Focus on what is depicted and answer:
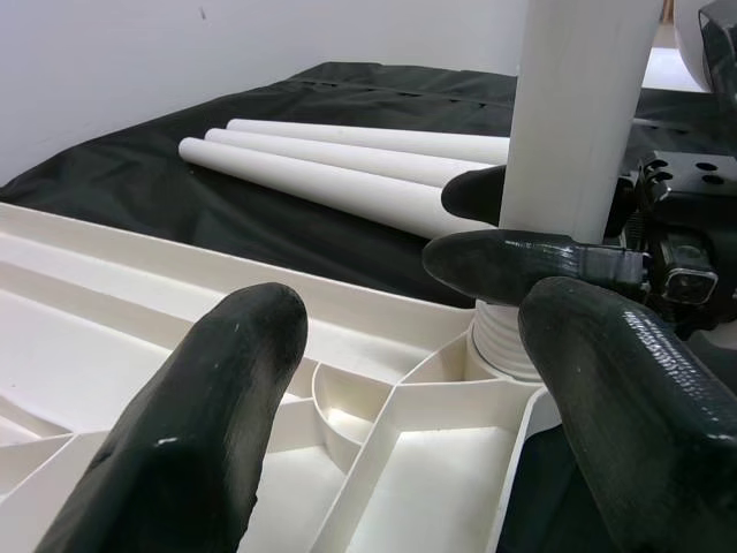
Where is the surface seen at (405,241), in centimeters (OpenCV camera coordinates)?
(2.0, -2.2, 34.3)

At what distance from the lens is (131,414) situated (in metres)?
0.06

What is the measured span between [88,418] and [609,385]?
0.785ft

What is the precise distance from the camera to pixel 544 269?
0.14 m

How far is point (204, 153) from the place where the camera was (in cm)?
47.2

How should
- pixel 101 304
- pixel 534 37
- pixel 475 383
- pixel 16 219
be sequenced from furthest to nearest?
pixel 16 219, pixel 101 304, pixel 475 383, pixel 534 37

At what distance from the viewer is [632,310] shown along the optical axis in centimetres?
7.3

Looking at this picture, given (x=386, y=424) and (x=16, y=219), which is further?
(x=16, y=219)

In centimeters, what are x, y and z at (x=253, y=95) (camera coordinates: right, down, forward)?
(-18.7, -26.6, 70.8)

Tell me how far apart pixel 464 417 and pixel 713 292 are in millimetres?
104

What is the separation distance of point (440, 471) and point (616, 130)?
134 mm

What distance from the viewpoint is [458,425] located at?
0.20m

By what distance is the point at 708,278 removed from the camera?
0.408 ft

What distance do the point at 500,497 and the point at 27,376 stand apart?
0.834 feet

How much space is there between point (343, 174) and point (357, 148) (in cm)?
4.9

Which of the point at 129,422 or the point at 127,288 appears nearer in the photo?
the point at 129,422

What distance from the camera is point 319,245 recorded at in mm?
351

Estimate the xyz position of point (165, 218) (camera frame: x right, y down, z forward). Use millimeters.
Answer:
(-185, -47, 407)

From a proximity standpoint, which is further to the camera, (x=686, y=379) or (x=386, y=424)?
(x=386, y=424)

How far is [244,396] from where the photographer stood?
6.4 cm

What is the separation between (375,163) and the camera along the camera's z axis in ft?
1.30

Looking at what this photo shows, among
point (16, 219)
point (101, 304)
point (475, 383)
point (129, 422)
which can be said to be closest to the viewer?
point (129, 422)

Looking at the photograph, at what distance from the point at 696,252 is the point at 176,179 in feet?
1.49
